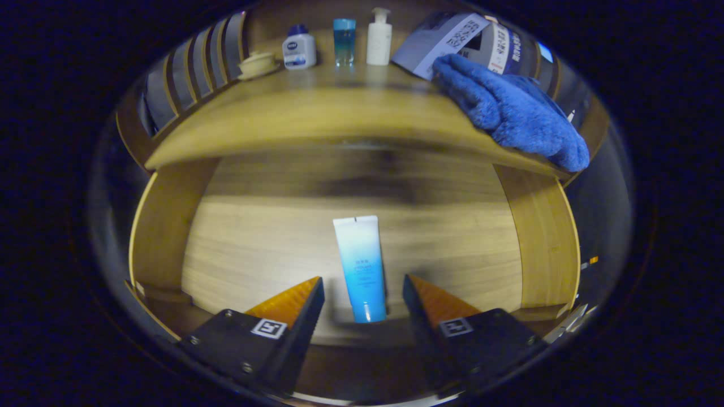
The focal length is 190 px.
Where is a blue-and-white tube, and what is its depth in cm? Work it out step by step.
Pixel: (359, 266)
Edges: (343, 272), (383, 267)
Size in pixels = √((383 - 343)² + (272 - 267)²) = 40 px
Physical size ≈ 3.6 cm
Distance = focal length · physical size / size in pixels = 190 · 3.6 / 40 = 17.1 cm
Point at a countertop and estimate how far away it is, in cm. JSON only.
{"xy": [294, 112], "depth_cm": 13.1}
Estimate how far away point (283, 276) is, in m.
0.17
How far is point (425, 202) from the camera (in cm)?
22.6
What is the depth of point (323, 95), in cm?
15.0
